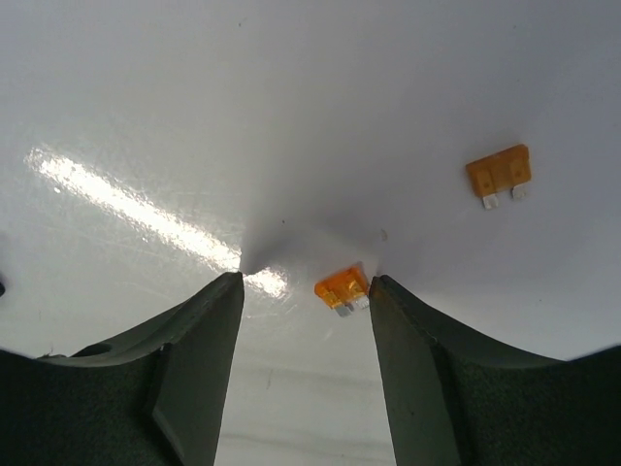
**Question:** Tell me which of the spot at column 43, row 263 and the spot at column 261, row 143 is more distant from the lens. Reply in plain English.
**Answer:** The farther one is the spot at column 43, row 263.

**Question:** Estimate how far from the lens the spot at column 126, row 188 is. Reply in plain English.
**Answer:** 5.7 in from the camera.

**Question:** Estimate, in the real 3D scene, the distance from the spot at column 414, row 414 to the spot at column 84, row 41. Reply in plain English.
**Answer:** Just about 5.9 in.

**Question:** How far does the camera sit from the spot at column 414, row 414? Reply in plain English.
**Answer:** It's roughly 3.5 in from the lens.

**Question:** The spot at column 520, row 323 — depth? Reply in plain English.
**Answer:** 6.1 in from the camera.

